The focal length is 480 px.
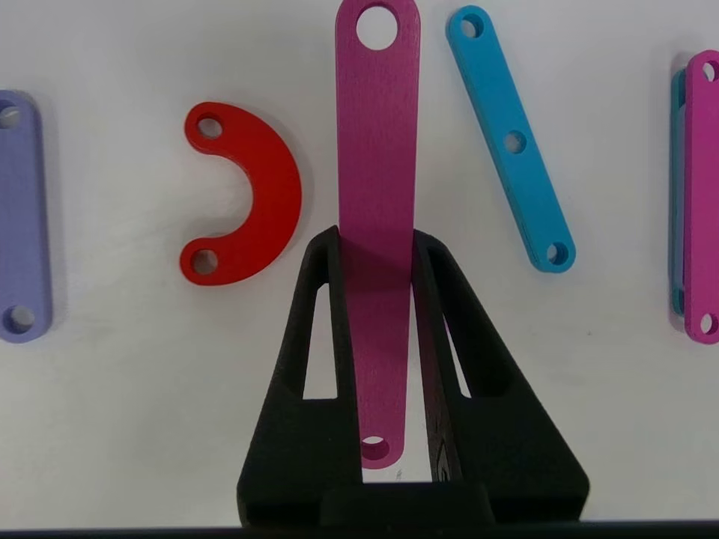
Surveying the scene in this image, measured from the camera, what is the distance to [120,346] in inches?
6.95

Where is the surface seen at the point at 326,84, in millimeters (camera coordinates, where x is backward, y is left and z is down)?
(-195, 13, -75)

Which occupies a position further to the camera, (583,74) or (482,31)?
(583,74)

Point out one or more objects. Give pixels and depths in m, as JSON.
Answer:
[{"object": "tilted blue strip", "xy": [511, 138], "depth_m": 0.209}, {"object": "red C-shaped curve", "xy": [278, 194], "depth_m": 0.184}, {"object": "magenta strip", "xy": [377, 150], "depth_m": 0.112}, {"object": "purple strip", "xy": [13, 215], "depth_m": 0.163}]

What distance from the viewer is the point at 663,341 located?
8.98 inches

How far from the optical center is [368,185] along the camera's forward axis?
115mm

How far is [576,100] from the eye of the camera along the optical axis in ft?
0.722

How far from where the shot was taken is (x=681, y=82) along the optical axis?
0.745 feet

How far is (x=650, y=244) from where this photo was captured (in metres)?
0.227

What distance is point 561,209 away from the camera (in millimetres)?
210

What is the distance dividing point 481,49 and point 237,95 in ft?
0.334

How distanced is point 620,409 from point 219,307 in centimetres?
18.3

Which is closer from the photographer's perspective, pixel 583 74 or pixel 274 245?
pixel 274 245

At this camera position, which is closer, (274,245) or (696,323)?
(274,245)

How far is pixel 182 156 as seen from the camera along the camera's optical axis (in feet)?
0.597

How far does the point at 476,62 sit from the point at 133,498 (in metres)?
0.218

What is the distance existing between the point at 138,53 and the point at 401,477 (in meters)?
0.197

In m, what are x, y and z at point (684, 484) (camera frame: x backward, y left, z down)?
(-0.230, -0.152, 0.101)
